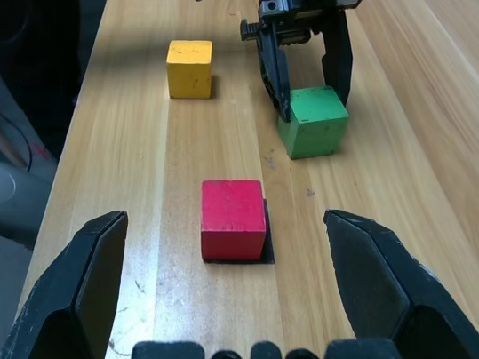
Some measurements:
> The red block seen at [233, 220] doesn't move. Which direction in the frame, up or down, does the green block seen at [314, 133] have to travel to reach it?
down
> Compared to the green block seen at [314, 133], does the bright yellow matte cube seen at [189, 58] lie to the left or the right in this wrist-camera image?
left
> With the gripper camera view in mind, would the red block seen at [233, 220] be narrower than 60 millimeters? Return a boolean.
true
> If the green block seen at [314, 133] were slid to the bright yellow matte cube seen at [189, 58], which way would it move in the image, down or up?
up
> With the red block seen at [233, 220] as the goal, is the required motion of the green block seen at [314, 133] to the left or to the right in the image?
left
> Is the green block seen at [314, 133] less than 30 millimeters in width? Return a boolean.
false
